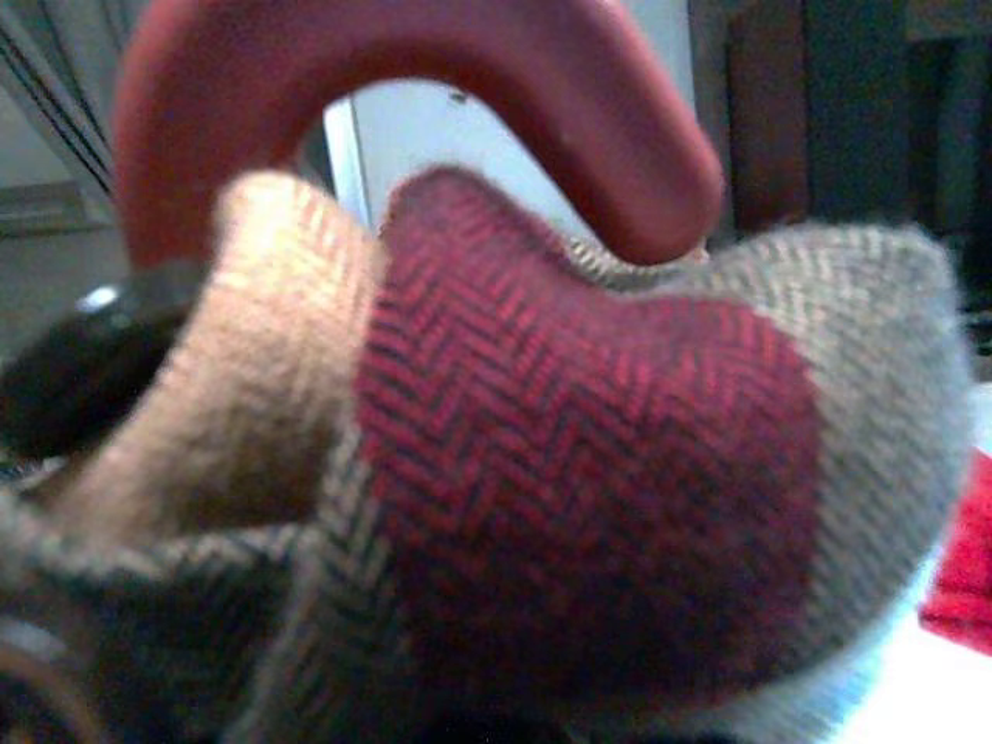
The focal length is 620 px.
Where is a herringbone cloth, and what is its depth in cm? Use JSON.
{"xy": [428, 473], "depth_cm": 4.9}
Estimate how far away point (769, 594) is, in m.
0.055
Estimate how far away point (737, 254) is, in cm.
6.5
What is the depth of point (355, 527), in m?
0.049
